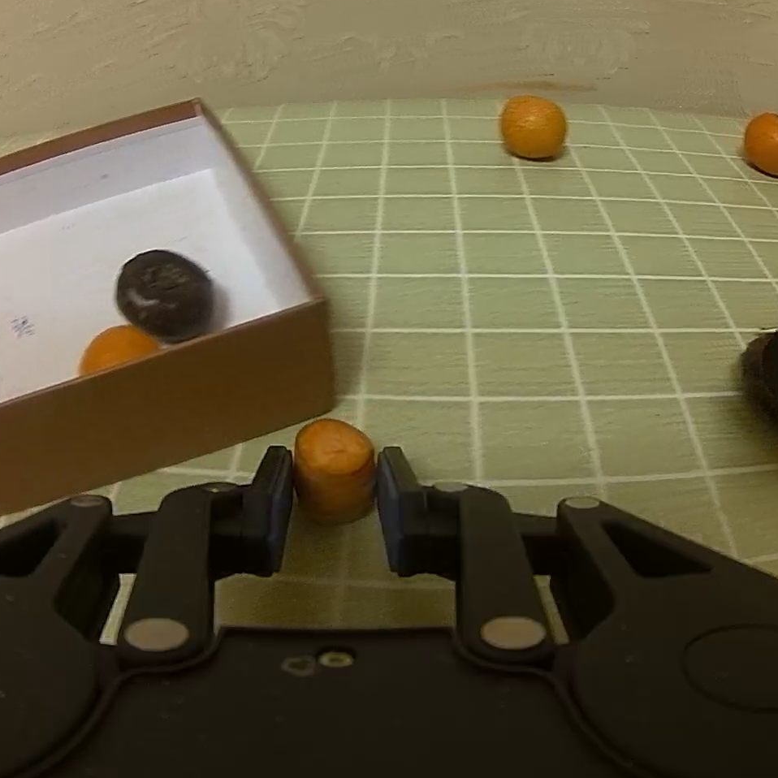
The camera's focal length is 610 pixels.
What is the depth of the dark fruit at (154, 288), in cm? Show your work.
Actual size ~ 3.9 cm
Endpoints: (121, 269), (210, 320)
Apparent size = sqrt((210 - 121)**2 + (320 - 269)**2) = 103 px
Distance = focal length * actual size / apparent size = 610 * 3.9 / 103 = 23.1 cm
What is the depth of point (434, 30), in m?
0.399
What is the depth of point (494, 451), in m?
0.180
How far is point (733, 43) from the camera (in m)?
0.361
